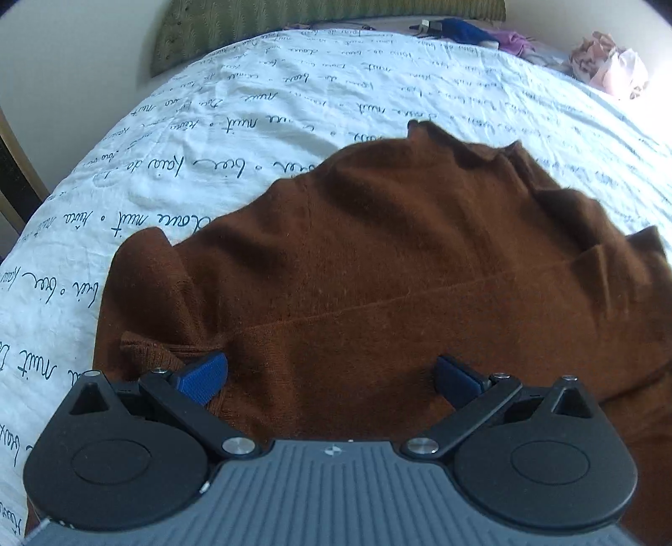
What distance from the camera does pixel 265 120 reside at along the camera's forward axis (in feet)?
0.889

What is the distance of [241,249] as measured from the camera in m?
0.187

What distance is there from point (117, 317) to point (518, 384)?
181 millimetres

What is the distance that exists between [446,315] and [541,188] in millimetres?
167

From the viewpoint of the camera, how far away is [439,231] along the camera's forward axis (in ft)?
0.641

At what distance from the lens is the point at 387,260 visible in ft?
0.618

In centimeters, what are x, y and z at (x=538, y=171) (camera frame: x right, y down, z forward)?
(19.7, -10.4, 23.6)

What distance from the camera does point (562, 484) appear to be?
1.54 inches

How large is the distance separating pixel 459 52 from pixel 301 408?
594 mm

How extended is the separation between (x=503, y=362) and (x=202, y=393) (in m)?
0.150

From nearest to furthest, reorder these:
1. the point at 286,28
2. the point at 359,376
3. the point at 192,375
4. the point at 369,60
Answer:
the point at 192,375
the point at 359,376
the point at 369,60
the point at 286,28

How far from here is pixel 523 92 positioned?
1.184ft

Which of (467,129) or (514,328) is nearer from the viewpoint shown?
(514,328)

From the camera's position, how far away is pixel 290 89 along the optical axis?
0.323 metres

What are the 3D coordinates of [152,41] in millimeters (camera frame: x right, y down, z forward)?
(-489, -659, 560)

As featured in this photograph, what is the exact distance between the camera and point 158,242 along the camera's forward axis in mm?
154

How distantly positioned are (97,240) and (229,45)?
0.545 m

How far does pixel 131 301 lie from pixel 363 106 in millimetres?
297

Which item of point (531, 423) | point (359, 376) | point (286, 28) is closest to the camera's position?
point (531, 423)

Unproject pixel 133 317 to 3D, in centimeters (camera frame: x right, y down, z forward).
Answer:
(-10.3, 1.9, 13.9)

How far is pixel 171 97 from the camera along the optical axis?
37.3 centimetres

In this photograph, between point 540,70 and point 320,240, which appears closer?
point 320,240

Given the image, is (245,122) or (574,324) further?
(245,122)
